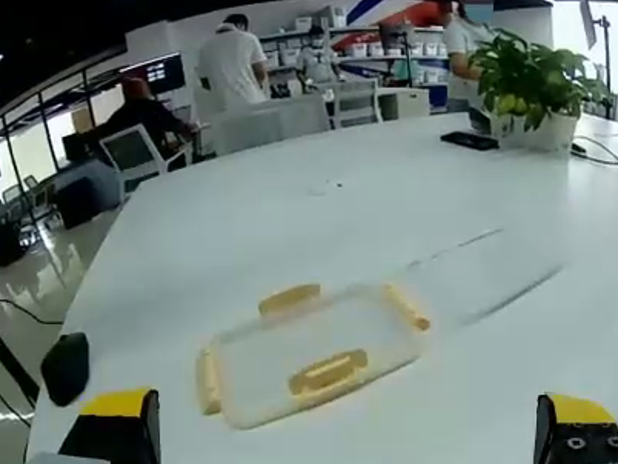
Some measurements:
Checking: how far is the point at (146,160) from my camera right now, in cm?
212.7 centimeters.

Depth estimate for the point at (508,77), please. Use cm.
64.4 centimeters.

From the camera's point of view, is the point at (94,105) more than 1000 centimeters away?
No.

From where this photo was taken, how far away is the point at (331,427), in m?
0.195 meters.

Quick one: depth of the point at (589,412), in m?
0.060 meters.

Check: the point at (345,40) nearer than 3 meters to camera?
No.

